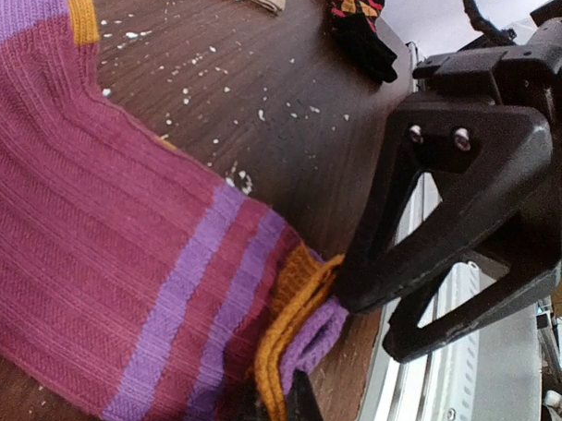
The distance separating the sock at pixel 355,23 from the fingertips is 27.9 centimeters.
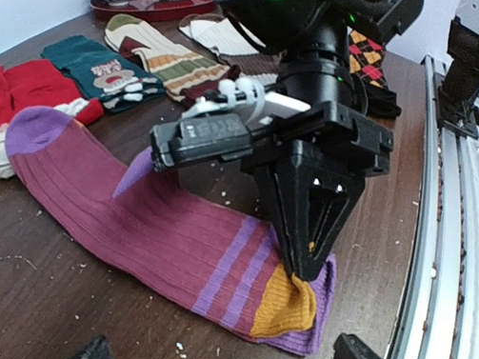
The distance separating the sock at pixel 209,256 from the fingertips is 12.1 centimeters.
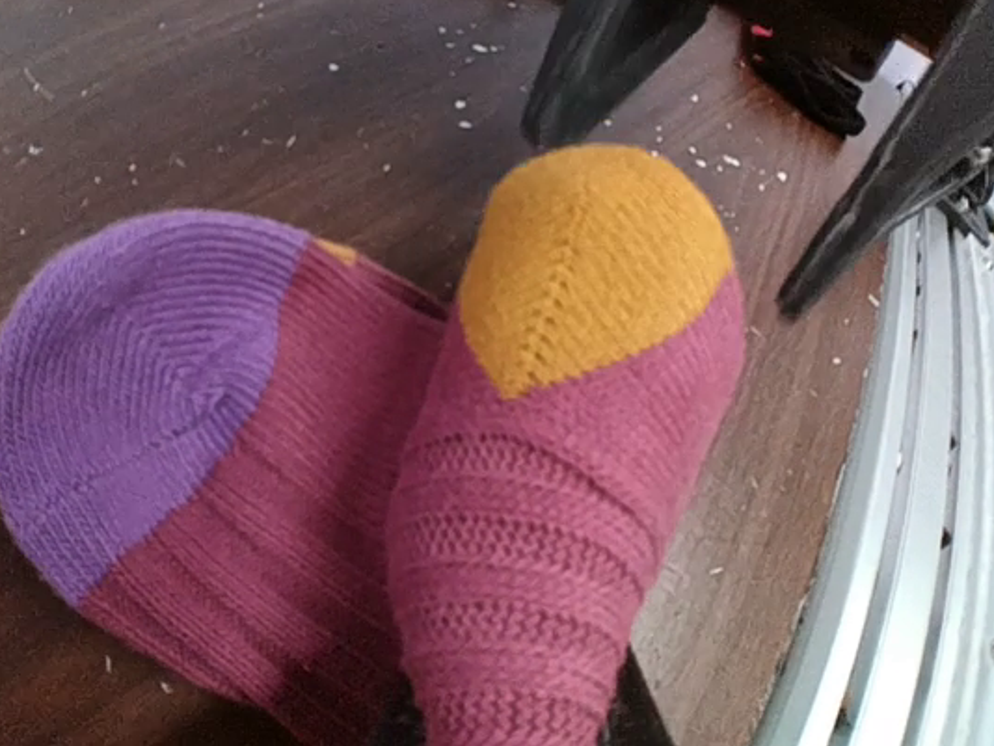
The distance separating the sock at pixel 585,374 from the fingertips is 4.8 centimeters.
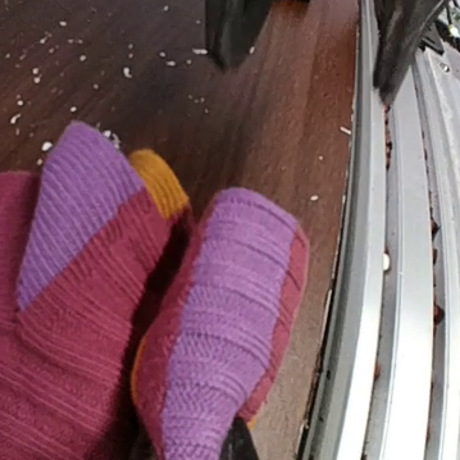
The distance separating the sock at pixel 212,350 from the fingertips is 2.7 centimeters.
